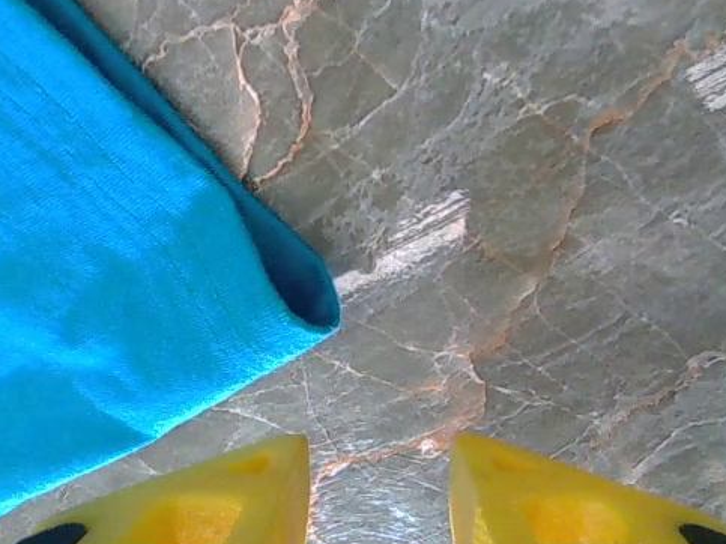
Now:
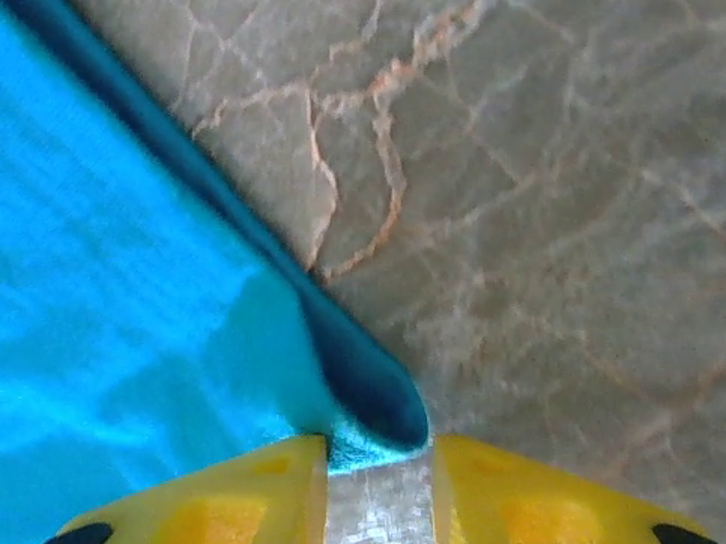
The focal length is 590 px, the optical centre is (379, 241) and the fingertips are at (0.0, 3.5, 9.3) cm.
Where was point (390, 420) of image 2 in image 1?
[312, 307]
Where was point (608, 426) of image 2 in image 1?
[489, 295]
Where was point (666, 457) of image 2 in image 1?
[537, 319]
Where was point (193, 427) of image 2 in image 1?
[146, 342]
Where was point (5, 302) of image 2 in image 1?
out of view
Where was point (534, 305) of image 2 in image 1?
[420, 193]
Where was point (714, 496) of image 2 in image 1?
[578, 350]
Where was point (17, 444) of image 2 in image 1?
out of view
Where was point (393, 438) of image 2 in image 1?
[314, 323]
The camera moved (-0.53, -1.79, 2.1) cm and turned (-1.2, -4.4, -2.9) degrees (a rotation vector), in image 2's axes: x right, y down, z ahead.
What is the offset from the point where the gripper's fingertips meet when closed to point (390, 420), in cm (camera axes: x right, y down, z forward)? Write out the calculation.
In image 1: (312, 307)
Lens distortion: small
With the camera's turn undone = (312, 307) rotated by (1.2, 4.4, 2.9) degrees = (355, 292)
Disparity in y = 292 - 420 = -128 px
Pixels from centre = 292 - 241 = 51 px
Depth = (focal length * move down - pixels from centre * move ahead) / disparity = (590 * (-1.79) - 51 * 2.1) / (-128) = (-1056.1 - 107.1) / (-128) = -1163.2 / (-128) = 9.1 cm
Right of the camera = (x - centre x) * depth / focal length = (390 - 379) * 9.1 / 590 = 0.2 cm
Down from the camera = (y - centre y) * depth / focal length = (420 - 241) * 9.1 / 590 = 2.8 cm
Offset = (right, down, depth) - fingertips = (0.2, 2.8, 9.1) - (0.0, 3.5, 9.3) = (0.2, -0.7, -0.2) cm
Is that point where the fingertips would close? yes
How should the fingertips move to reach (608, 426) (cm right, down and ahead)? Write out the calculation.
In image 1: (489, 295)
Lens distortion: small
With the camera's turn undone = (489, 295) rotated by (1.2, 4.4, 2.9) degrees = (534, 290)
Disparity in y = 290 - 426 = -136 px
Pixels from centre = 290 - 241 = 49 px
Depth = (focal length * move down - pixels from centre * move ahead) / disparity = (590 * (-1.79) - 49 * 2.1) / (-136) = (-1056.1 - 102.9) / (-136) = -1159 / (-136) = 8.5 cm
Right of the camera = (x - centre x) * depth / focal length = (608 - 379) * 8.5 / 590 = 3.3 cm
Down from the camera = (y - centre y) * depth / focal length = (426 - 241) * 8.5 / 590 = 2.7 cm
Offset = (right, down, depth) - fingertips = (3.3, 2.7, 8.5) - (0.0, 3.5, 9.3) = (3.3, -0.8, -0.8) cm
Is that point where the fingertips would close? maybe
